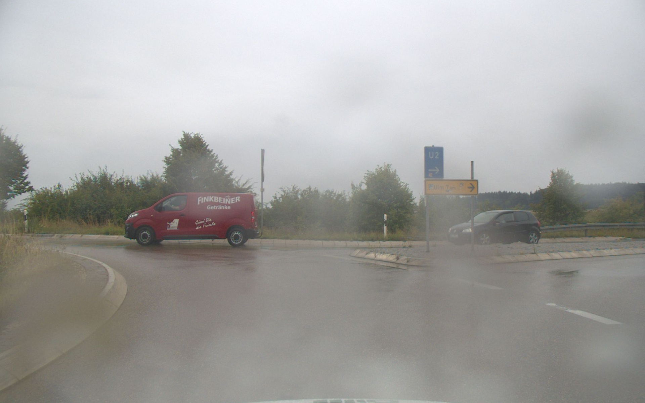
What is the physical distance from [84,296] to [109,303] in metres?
0.65

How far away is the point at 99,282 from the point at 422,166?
9804 mm

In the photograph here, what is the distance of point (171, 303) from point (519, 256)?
10450 mm

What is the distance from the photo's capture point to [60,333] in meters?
5.52

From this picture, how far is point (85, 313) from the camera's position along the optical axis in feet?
21.4

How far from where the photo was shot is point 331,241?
2256cm

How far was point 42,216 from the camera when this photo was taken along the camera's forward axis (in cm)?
3139

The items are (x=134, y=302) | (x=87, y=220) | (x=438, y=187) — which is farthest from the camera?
(x=87, y=220)

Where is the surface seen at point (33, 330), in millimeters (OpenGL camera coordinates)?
(-3071, -1314, -5649)

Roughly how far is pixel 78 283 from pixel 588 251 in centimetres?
1452

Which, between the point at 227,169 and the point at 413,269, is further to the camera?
the point at 227,169

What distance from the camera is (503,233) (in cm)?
1570

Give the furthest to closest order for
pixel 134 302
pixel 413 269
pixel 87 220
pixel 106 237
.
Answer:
1. pixel 87 220
2. pixel 106 237
3. pixel 413 269
4. pixel 134 302

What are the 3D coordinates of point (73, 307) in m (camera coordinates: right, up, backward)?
(-3.23, -1.32, -6.89)

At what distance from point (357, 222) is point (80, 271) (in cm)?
2259

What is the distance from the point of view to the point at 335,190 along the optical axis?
41.8 metres

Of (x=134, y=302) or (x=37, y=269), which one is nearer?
(x=134, y=302)

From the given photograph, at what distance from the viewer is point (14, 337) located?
5327 millimetres

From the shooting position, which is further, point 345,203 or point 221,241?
point 345,203

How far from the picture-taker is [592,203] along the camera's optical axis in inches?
1507

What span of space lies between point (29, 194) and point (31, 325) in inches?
1167

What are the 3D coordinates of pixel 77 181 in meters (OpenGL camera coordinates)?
(-15.87, 1.01, -34.36)

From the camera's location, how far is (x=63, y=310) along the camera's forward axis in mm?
6709
